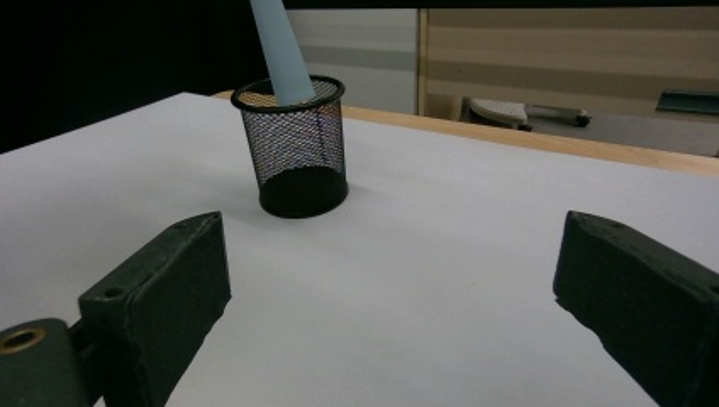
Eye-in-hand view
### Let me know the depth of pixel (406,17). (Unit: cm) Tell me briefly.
Pixel (406,17) has a depth from the camera of 138.2 centimetres.

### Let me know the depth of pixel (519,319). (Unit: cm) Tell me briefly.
Pixel (519,319) has a depth from the camera of 21.5 centimetres.

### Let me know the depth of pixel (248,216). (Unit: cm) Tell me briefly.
Pixel (248,216) has a depth from the camera of 32.1 centimetres.

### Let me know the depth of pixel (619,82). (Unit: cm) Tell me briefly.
Pixel (619,82) has a depth from the camera of 117.5 centimetres.

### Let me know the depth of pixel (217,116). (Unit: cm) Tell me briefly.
Pixel (217,116) has a depth from the camera of 54.9 centimetres.

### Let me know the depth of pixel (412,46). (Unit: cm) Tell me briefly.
Pixel (412,46) has a depth from the camera of 143.0 centimetres.

